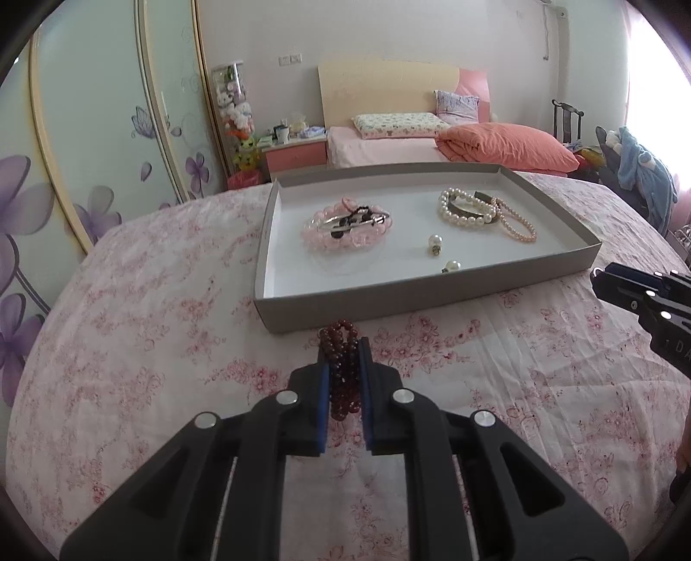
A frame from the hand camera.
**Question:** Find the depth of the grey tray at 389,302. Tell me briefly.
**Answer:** 17.0 centimeters from the camera.

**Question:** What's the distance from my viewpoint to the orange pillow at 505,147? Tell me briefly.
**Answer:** 93.0 centimeters.

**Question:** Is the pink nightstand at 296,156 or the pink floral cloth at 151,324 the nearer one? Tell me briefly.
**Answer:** That would be the pink floral cloth.

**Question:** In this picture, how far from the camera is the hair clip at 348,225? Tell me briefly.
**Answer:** The depth is 23.7 centimeters.

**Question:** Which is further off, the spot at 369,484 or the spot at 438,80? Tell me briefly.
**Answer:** Looks like the spot at 438,80.

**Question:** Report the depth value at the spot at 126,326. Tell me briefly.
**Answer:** About 18.9 centimeters from the camera.

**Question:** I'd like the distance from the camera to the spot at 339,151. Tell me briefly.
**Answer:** 144.0 centimeters, roughly.

